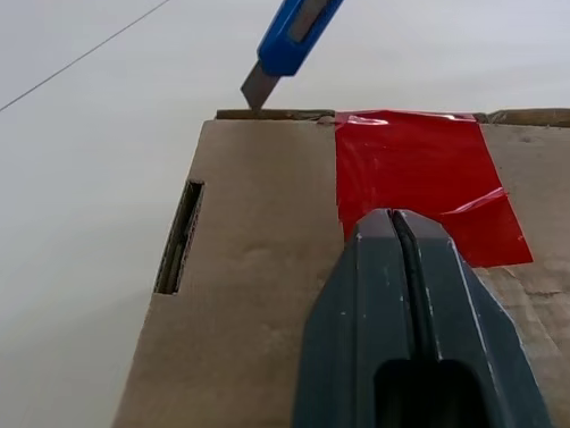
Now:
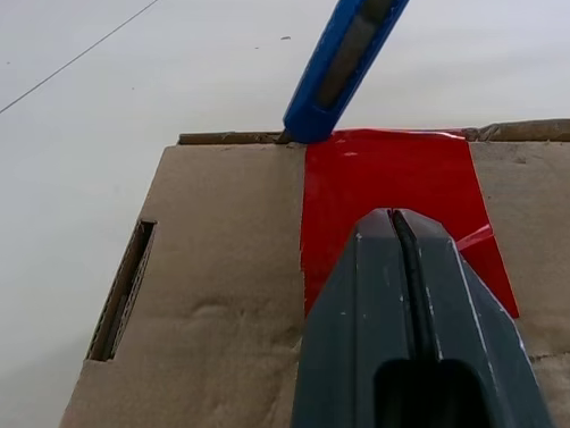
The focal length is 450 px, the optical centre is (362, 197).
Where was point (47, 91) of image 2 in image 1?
[60, 82]
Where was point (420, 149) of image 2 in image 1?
[437, 129]
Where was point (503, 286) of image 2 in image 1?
[517, 238]
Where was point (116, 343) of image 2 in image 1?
[179, 280]
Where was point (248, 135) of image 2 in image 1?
[281, 113]
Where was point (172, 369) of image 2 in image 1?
[232, 300]
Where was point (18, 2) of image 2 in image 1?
out of view
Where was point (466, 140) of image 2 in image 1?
[476, 122]
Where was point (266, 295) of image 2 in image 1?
[310, 243]
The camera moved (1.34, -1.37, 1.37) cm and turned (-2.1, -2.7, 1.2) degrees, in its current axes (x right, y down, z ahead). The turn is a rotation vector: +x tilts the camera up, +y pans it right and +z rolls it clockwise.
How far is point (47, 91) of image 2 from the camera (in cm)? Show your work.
Match in image 1: (60, 82)
Lens distortion: too large to triangulate
Depth ≈ 25.8 cm
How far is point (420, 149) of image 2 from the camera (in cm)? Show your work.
Match in image 1: (437, 129)
Lens distortion: small
Without the rotation = (437, 129) rotated by (2.1, 2.7, -1.2) degrees = (458, 110)
Disparity in y = 110 − 149 = -39 px
Pixels from centre = 110 − 197 = -87 px
Depth = (focal length × move down − pixels from centre × move ahead) / disparity = (450 × (-1.37) − (-87) × 1.37) / (-39) = (-616.5 − (-119.19)) / (-39) = -497.31 / (-39) = 12.8 cm
